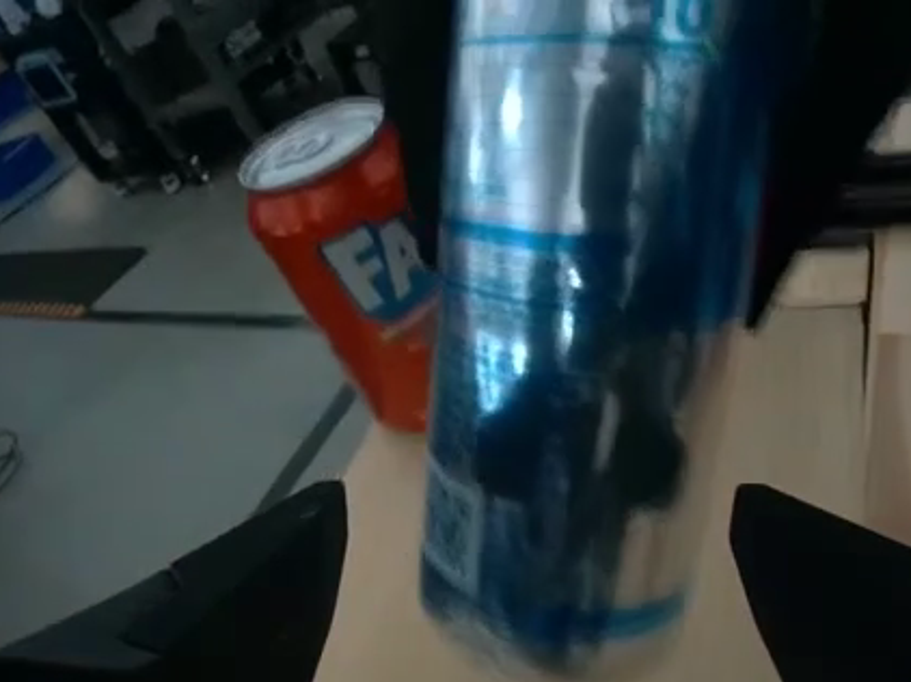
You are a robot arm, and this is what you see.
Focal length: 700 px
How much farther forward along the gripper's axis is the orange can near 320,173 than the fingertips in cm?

13.5 cm

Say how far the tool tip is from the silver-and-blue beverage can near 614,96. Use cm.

6.1 cm

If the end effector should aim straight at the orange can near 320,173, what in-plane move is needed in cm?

6.2 cm left; 4.6 cm up

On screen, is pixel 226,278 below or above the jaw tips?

above

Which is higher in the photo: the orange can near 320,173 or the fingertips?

the orange can near 320,173

